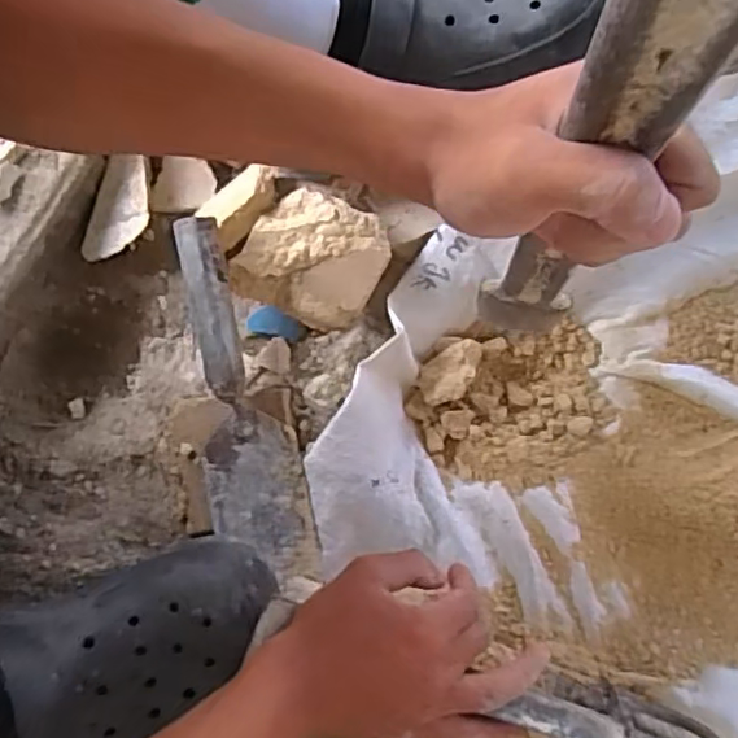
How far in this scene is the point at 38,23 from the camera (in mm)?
281

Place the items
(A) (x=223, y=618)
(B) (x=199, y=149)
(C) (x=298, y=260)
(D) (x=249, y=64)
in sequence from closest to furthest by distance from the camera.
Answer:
(D) (x=249, y=64)
(B) (x=199, y=149)
(A) (x=223, y=618)
(C) (x=298, y=260)

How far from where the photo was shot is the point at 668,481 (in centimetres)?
56.2

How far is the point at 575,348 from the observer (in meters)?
0.601

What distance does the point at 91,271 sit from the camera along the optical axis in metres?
0.615

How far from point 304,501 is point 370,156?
35.0 centimetres

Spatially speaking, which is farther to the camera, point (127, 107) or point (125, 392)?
point (125, 392)

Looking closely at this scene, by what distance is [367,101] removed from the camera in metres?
0.266

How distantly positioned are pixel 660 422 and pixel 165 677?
385mm

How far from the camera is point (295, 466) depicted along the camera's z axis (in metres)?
0.572

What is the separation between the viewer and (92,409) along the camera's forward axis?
2.011 feet

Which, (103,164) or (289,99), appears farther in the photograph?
(103,164)

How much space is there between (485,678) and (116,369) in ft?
1.190

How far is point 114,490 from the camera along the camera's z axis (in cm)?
59.7

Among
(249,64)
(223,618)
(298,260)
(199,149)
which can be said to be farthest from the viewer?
(298,260)

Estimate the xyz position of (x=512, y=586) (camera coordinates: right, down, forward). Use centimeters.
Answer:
(10.7, 15.9, 57.7)

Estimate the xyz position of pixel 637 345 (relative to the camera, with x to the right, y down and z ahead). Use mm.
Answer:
(208, -18, 583)

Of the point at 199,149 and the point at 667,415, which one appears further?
the point at 667,415

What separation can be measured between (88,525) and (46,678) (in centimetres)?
12.8

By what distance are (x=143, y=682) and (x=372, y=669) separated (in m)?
0.162

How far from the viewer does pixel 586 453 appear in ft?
1.914

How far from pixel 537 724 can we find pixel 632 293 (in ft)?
1.029

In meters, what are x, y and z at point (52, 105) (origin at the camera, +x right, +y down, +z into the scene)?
(-0.126, -0.105, 0.307)
